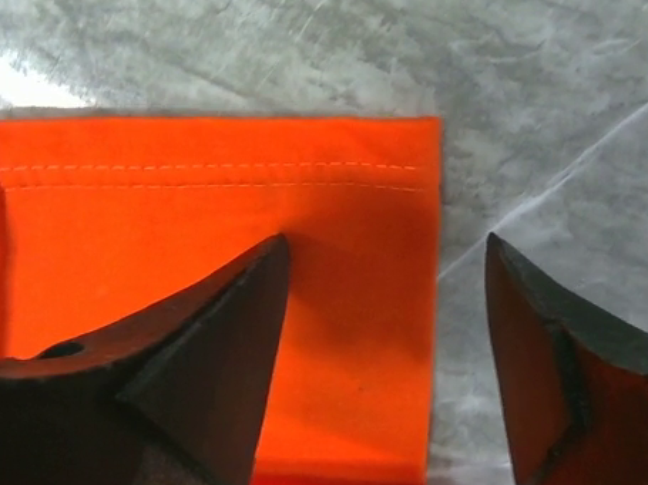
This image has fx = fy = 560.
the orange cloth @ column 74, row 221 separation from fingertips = 8.0 cm
